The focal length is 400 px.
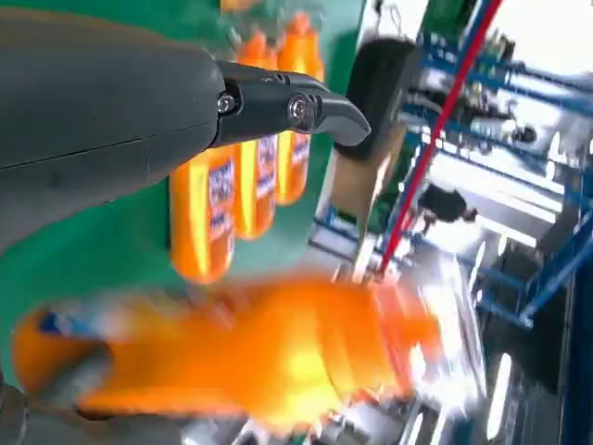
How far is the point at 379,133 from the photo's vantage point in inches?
43.16

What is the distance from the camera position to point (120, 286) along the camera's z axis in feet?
1.440

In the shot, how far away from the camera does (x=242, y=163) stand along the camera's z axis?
538mm

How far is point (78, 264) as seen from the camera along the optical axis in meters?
0.363

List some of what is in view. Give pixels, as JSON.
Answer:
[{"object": "held bottle", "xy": [257, 349]}]

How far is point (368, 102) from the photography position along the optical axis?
3.390 feet
